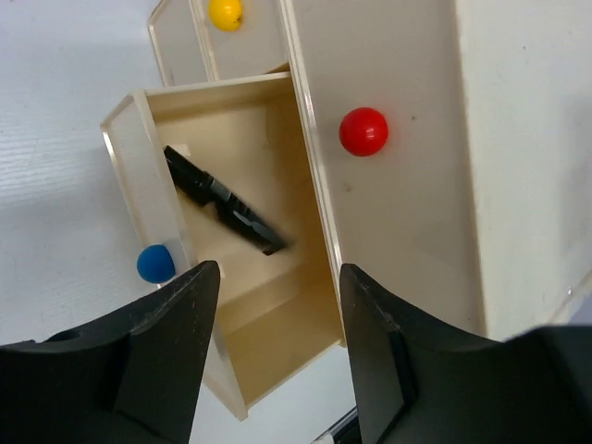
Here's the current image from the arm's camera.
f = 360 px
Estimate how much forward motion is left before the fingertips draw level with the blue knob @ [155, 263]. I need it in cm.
1.0 centimeters

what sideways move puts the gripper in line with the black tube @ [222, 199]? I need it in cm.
3.0 centimeters left

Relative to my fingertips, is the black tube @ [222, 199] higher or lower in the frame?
higher

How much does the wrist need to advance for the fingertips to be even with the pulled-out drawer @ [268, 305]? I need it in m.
0.031 meters

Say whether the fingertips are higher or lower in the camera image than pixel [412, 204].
lower

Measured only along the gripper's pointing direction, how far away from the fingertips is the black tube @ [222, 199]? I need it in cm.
4.6 centimeters

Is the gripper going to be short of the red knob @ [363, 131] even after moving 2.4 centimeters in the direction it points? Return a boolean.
true

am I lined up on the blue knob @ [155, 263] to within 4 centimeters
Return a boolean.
false

